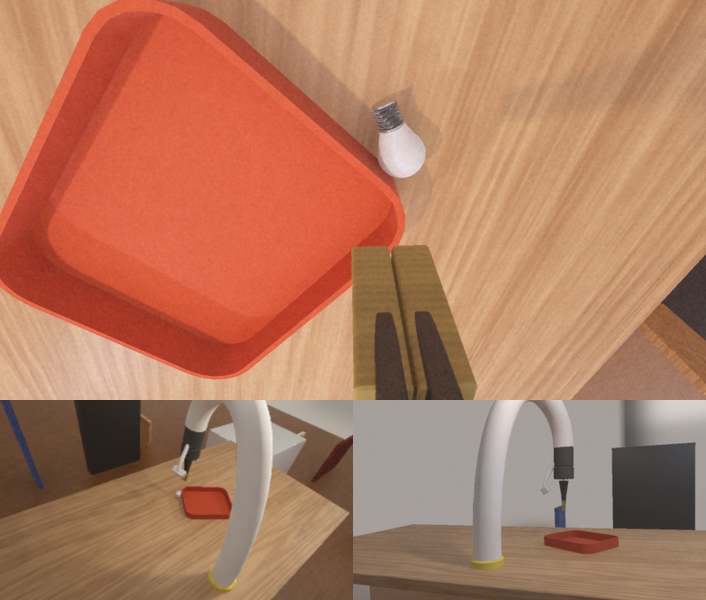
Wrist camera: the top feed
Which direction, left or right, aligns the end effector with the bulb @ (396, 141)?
right
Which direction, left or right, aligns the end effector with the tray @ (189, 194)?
left
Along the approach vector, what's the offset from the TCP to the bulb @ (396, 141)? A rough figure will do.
about 3 in
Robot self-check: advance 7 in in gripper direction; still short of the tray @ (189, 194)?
no
